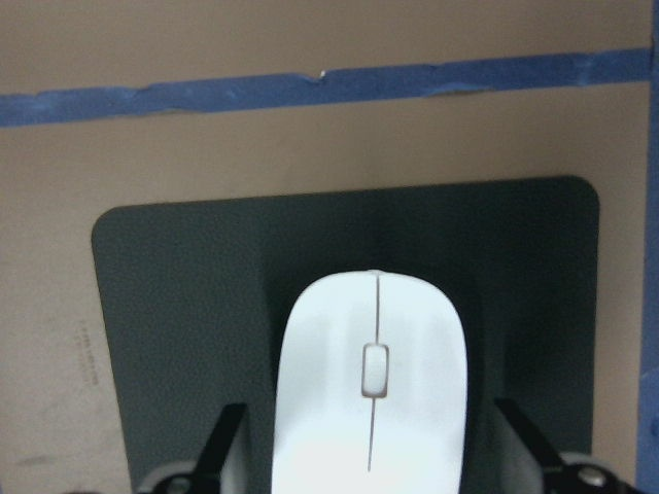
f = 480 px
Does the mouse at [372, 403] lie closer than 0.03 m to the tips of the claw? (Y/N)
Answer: Y.
